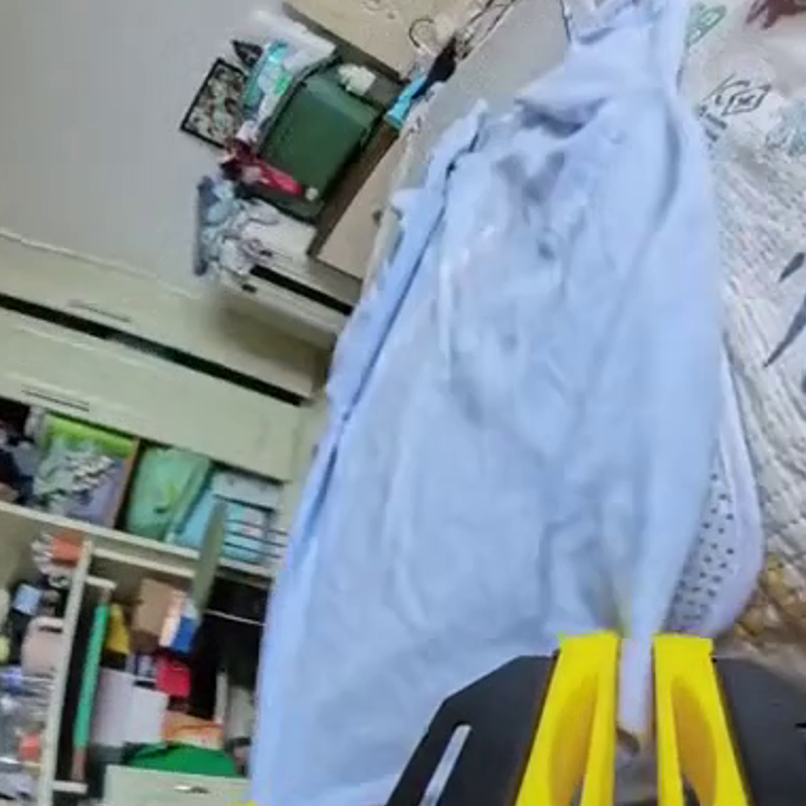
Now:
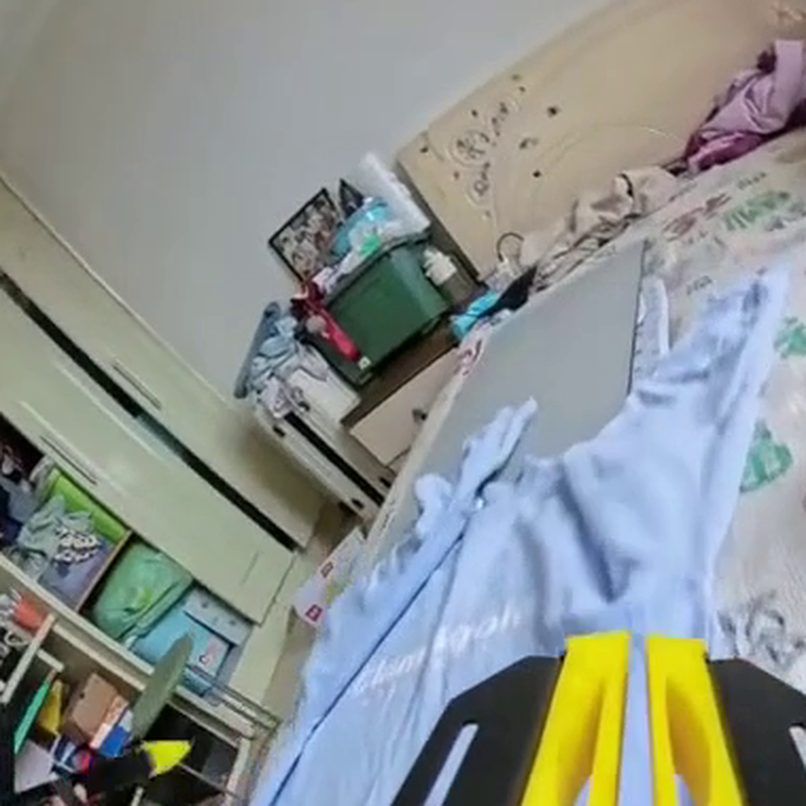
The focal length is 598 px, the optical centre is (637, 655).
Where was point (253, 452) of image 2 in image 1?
[230, 325]
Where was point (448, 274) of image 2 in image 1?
[369, 83]
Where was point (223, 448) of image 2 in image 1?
[200, 331]
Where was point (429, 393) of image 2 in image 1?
[381, 190]
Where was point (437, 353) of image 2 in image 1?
[381, 151]
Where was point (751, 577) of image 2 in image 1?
[713, 76]
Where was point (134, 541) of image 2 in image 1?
[145, 447]
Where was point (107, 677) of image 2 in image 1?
[158, 577]
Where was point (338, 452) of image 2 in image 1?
[312, 286]
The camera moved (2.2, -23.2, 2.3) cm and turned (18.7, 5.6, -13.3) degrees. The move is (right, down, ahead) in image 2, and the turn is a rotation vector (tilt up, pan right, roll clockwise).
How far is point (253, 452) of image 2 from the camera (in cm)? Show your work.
Same point in image 1: (230, 325)
Lens distortion: too large to triangulate
Depth by eye: about 236.6 cm
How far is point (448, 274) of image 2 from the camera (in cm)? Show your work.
Same point in image 1: (369, 83)
Lens distortion: too large to triangulate
Depth by eye: about 179.0 cm
